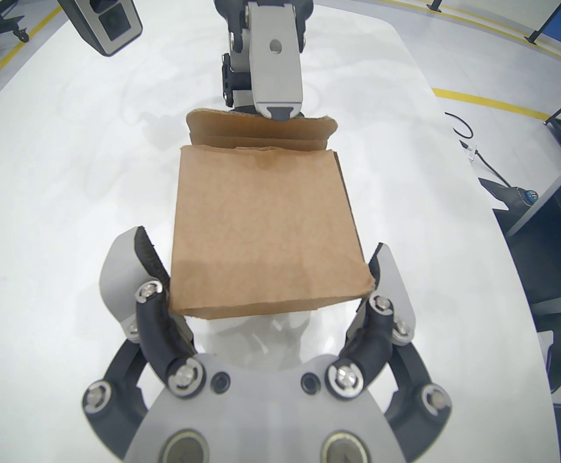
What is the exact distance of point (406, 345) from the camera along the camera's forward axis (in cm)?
7.5

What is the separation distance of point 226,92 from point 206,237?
0.371ft

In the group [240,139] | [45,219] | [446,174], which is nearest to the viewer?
[240,139]

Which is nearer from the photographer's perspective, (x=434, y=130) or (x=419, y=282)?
(x=419, y=282)

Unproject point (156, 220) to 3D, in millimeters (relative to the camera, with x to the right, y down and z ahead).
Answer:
(-95, -12, 175)

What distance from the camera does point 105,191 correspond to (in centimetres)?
18.1

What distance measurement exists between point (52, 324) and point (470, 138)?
1.816 metres

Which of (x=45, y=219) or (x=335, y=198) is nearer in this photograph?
(x=335, y=198)

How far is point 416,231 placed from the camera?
0.199 m

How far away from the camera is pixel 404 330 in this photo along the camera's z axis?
2.98 inches

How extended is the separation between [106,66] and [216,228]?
0.326 meters

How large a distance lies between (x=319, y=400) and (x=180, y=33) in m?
0.450

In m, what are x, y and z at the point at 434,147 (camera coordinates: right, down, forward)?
(0.212, -0.112, 0.256)

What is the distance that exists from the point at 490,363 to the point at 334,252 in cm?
19.5

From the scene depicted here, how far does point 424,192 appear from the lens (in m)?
0.222

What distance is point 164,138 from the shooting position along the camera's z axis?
212mm

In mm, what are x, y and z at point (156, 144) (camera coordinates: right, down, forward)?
(-113, -92, 208)

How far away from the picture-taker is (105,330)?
13.8 centimetres

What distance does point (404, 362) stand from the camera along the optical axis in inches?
2.76

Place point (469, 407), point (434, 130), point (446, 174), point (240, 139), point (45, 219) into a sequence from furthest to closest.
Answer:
point (434, 130) > point (446, 174) > point (45, 219) > point (469, 407) > point (240, 139)

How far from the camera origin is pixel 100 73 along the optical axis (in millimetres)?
244

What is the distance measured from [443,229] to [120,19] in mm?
309

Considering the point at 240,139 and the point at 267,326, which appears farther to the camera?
the point at 267,326
